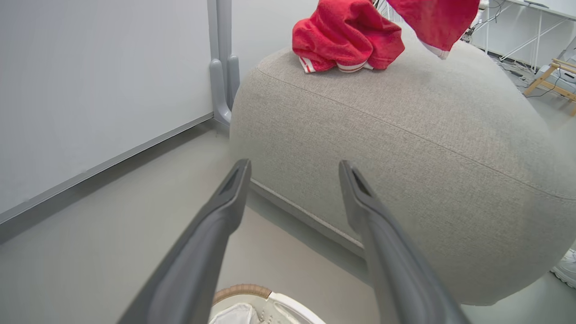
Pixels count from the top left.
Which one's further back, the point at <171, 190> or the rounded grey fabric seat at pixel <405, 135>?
The point at <171, 190>

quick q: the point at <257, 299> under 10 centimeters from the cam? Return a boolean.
False

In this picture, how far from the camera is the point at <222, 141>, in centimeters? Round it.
71 centimeters

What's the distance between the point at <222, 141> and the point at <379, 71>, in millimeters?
513 millimeters

